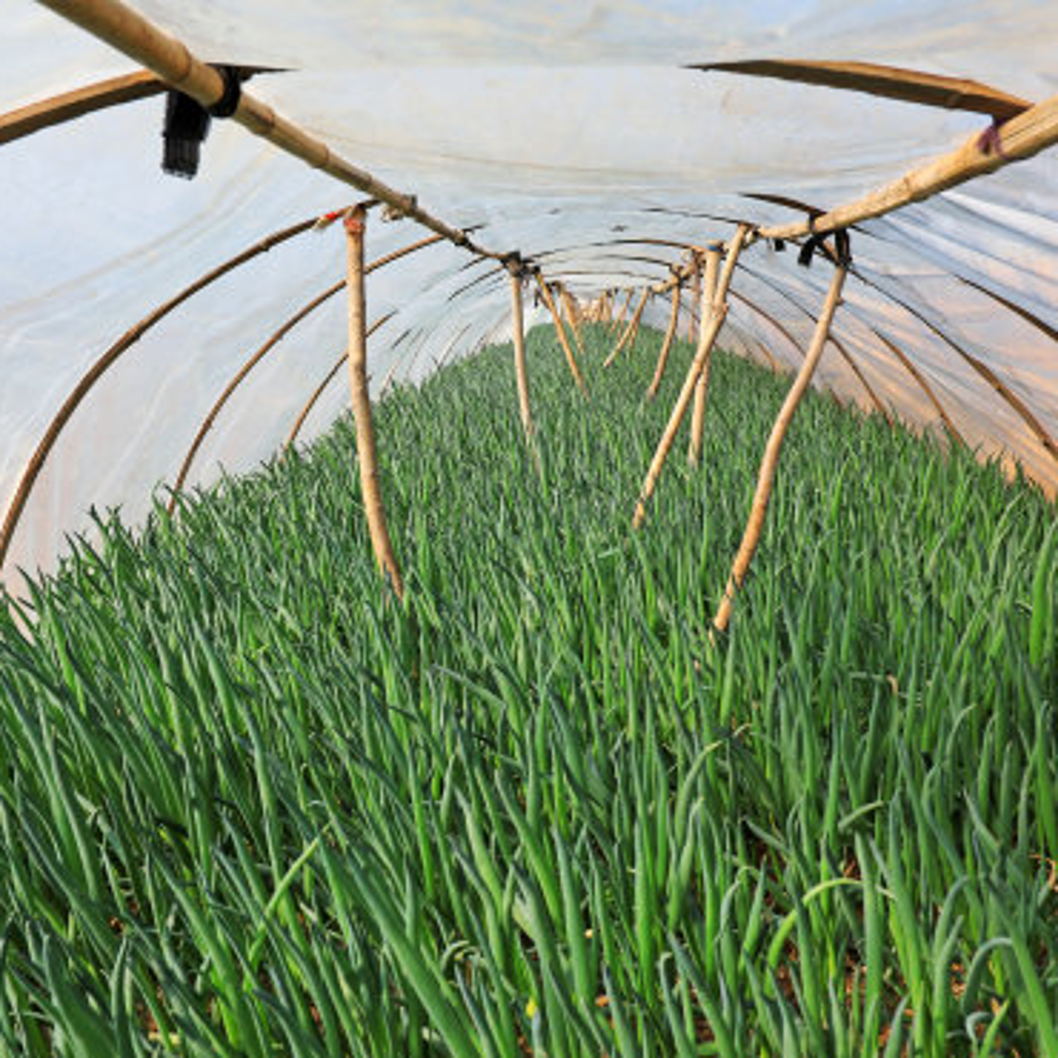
**The bamboo stake in soil at pixel column 367, row 404: how wide?
1) 0.04 m
2) 0.16 m
3) 0.07 m
4) 0.02 m**
1

**The tied knot on pole at pixel column 198, row 121 length?
1) 0.19 m
2) 0.13 m**
1

**Which is at a greater distance from the camera, the bamboo stake in soil at pixel column 367, row 404 or the tied knot on pole at pixel column 198, row 121?
1) the tied knot on pole
2) the bamboo stake in soil**
2

